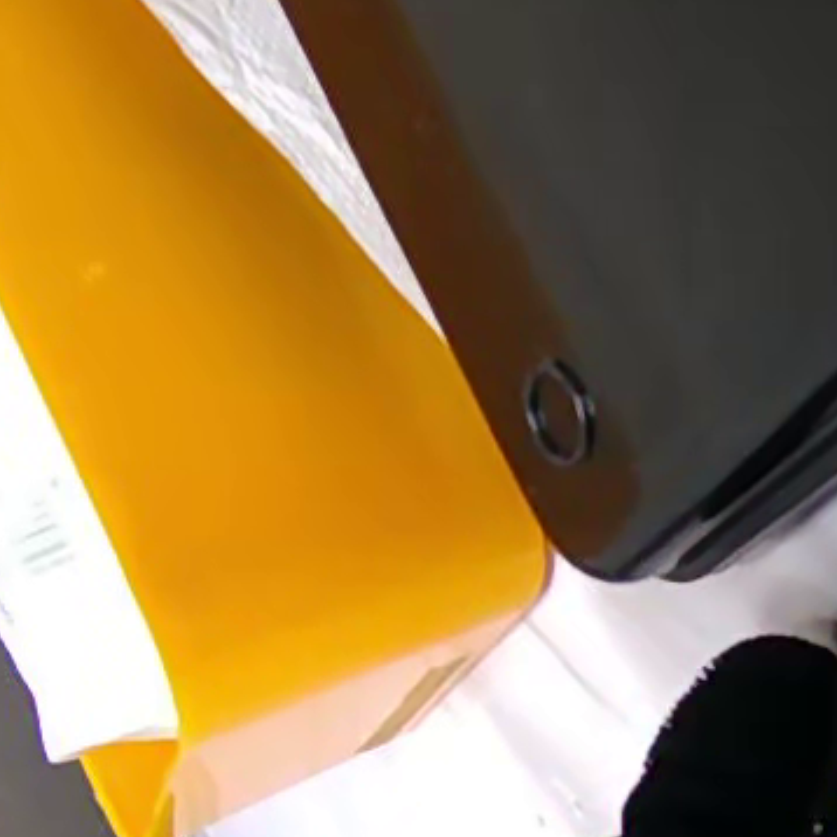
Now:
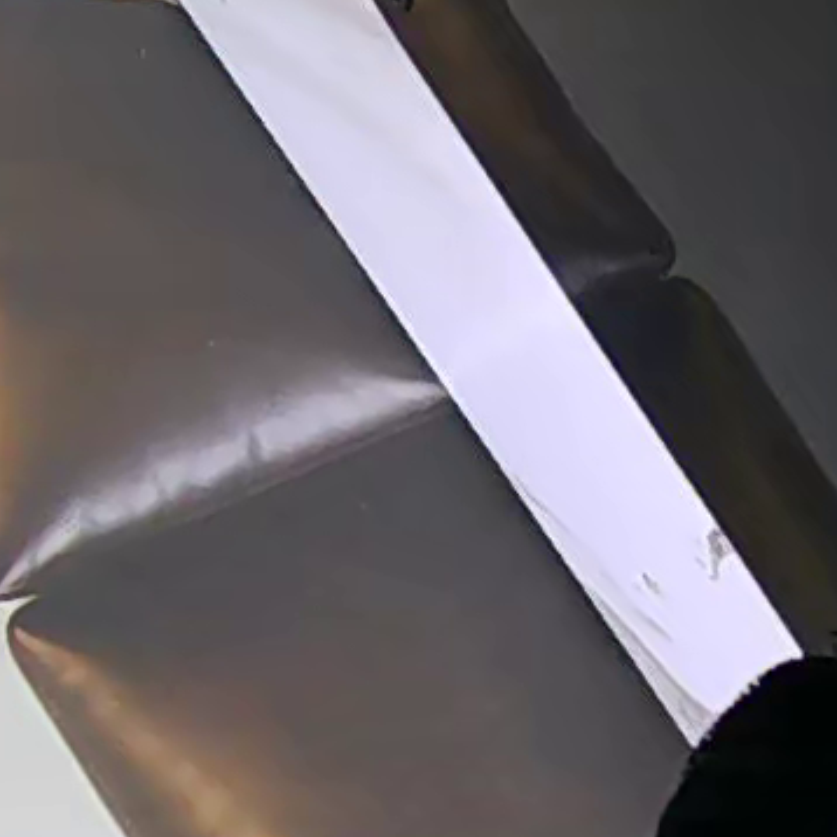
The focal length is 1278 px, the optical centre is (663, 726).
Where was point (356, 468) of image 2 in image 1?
out of view
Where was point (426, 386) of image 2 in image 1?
out of view
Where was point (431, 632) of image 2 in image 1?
out of view
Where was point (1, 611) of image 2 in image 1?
out of view
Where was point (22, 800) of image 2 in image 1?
out of view
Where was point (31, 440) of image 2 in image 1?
out of view
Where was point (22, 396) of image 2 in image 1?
out of view
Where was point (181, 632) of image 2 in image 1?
out of view
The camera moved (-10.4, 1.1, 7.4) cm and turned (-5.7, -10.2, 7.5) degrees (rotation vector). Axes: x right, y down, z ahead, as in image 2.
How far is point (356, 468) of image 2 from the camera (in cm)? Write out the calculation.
In image 1: out of view, so can't triangulate
Estimated depth ~ 48.3 cm
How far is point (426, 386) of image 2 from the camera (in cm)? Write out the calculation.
In image 1: out of view, so can't triangulate
Estimated depth ~ 50.4 cm
